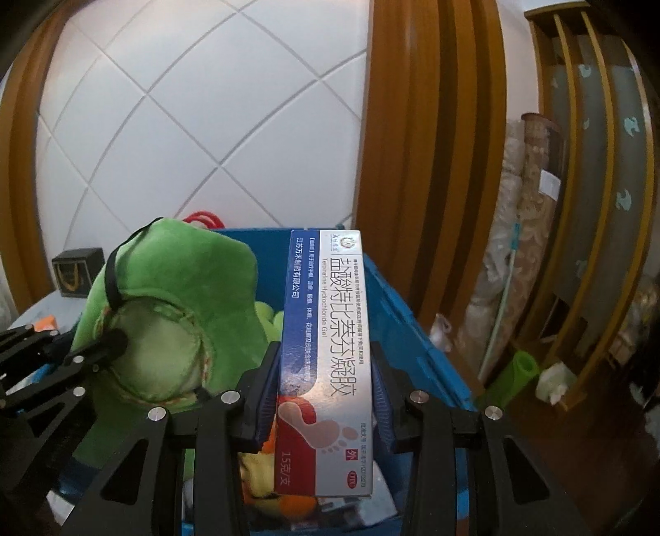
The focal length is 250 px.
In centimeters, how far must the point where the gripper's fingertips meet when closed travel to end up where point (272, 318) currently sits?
36.4

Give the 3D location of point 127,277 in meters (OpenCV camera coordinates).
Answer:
(-0.123, -0.002, 0.123)

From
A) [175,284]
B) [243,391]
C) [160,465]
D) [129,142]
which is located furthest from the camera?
[129,142]

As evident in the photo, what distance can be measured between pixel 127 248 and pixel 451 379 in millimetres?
258

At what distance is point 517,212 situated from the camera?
0.706m

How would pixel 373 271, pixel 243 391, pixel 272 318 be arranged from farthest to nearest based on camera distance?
1. pixel 272 318
2. pixel 373 271
3. pixel 243 391

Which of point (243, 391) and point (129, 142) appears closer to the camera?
point (243, 391)

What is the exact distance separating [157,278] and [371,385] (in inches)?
5.55

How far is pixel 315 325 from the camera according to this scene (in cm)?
10.6

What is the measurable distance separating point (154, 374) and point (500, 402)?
128.0 centimetres

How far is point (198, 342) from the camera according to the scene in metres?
0.164

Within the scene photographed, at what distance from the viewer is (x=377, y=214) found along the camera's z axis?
69.9cm

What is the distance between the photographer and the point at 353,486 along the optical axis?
0.072m

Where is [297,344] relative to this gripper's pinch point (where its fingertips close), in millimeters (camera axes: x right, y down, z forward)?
(-12, -11, -27)

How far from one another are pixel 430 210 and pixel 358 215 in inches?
8.37

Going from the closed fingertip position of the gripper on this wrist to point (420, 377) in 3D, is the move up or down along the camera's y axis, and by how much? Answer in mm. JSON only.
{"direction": "down", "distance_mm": 50}

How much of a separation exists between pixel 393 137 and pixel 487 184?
339 millimetres

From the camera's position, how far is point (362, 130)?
62.7 centimetres

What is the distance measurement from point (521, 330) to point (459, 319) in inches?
17.31

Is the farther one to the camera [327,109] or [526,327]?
[526,327]

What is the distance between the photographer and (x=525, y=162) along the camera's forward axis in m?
0.631

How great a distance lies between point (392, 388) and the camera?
82mm

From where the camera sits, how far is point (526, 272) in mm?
755

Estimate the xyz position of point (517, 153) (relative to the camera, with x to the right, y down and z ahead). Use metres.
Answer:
(0.683, -0.456, 0.623)

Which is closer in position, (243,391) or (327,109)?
(243,391)

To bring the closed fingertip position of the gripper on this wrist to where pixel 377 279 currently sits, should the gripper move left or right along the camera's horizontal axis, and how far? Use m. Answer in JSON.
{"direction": "right", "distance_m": 0.068}

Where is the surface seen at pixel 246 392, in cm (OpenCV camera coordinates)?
(-2.7, 3.8, 7.9)
